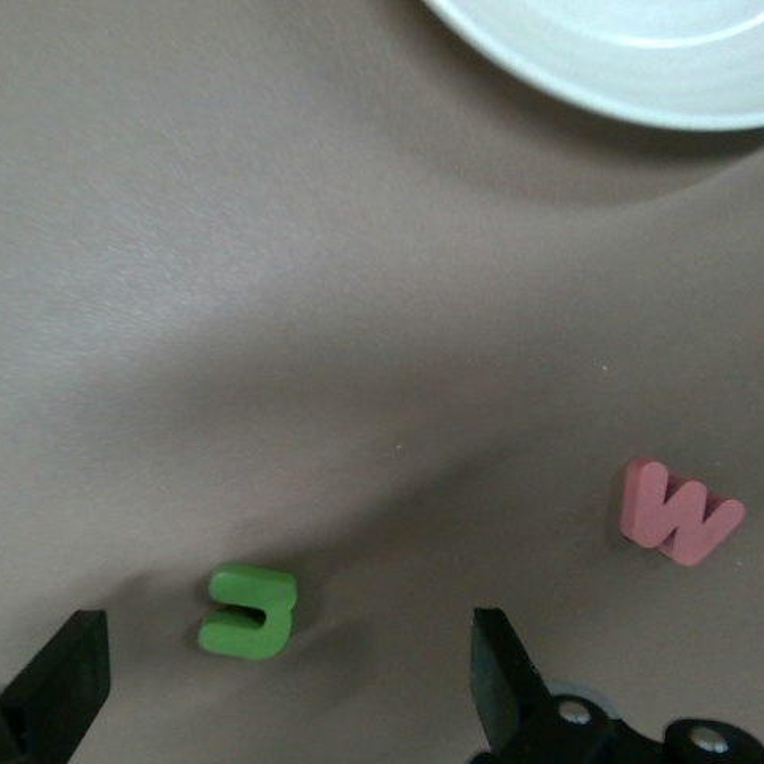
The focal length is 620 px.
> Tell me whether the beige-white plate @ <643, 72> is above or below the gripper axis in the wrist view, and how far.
Around 0.146 meters up, I think.
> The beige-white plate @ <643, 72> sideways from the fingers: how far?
Close to 0.094 meters to the right.
